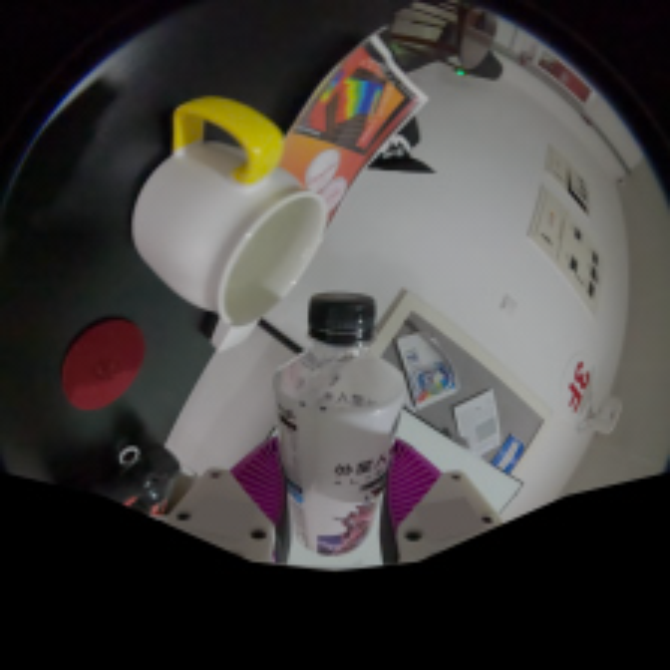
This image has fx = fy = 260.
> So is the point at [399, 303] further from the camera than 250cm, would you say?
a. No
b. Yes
a
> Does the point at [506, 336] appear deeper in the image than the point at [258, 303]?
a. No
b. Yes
b
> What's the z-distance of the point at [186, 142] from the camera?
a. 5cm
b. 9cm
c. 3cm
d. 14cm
b
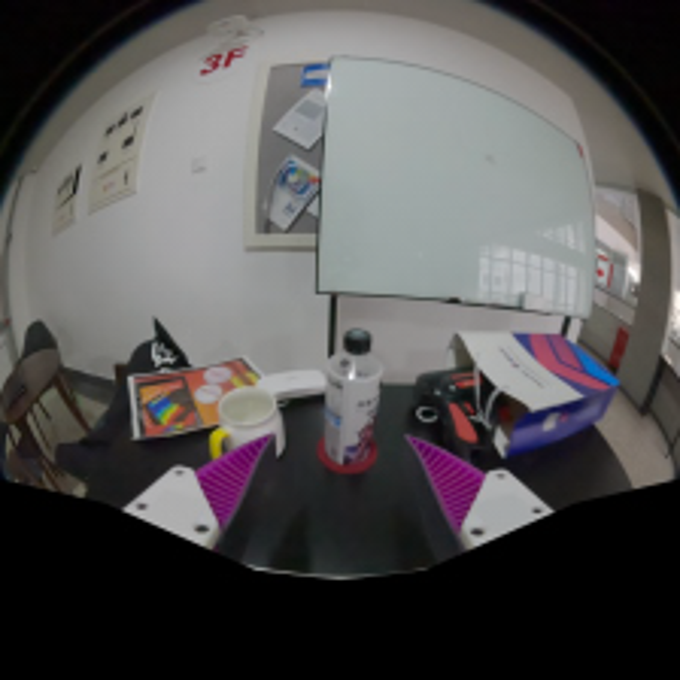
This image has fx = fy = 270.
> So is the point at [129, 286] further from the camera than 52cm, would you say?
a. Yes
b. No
a
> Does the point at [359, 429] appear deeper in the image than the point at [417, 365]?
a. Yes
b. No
b
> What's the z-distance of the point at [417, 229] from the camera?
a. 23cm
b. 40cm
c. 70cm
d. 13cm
c
